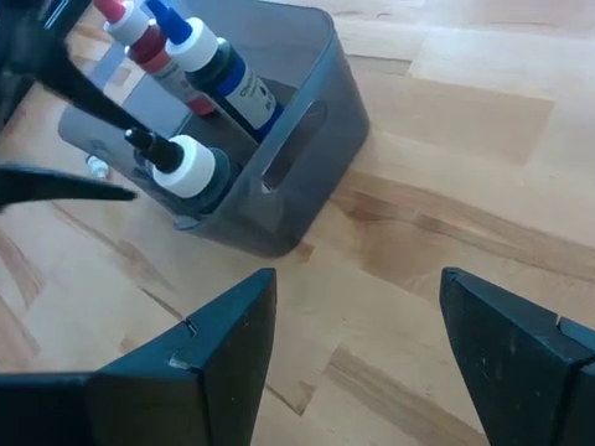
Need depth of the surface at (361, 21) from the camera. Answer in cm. 31.0 centimeters
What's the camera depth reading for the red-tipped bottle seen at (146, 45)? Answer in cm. 28.6 centimeters
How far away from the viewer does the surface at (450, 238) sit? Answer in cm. 21.5 centimeters
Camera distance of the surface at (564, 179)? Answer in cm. 19.6 centimeters
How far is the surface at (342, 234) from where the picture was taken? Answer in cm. 25.0 centimeters
